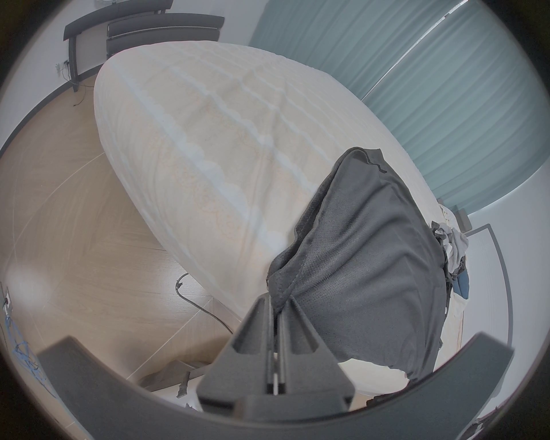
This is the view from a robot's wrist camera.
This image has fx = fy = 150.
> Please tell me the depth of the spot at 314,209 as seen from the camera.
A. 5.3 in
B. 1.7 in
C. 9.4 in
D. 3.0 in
A
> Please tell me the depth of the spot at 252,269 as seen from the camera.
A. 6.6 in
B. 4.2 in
B
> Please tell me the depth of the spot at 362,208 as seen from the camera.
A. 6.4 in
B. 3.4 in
A
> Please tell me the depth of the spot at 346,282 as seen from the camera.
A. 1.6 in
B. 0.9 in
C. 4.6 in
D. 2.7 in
C
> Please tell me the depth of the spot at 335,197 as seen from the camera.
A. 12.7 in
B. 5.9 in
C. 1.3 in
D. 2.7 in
B
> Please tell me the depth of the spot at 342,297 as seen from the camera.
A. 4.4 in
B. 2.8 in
A
